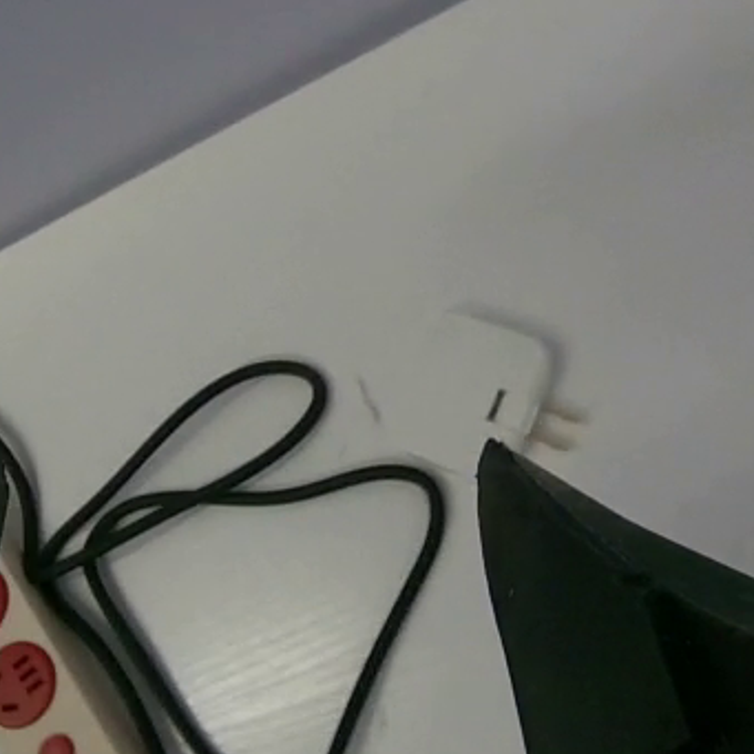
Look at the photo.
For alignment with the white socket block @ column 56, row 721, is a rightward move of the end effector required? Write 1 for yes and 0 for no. 0
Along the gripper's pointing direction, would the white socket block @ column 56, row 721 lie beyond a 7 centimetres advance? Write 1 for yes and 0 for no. 0
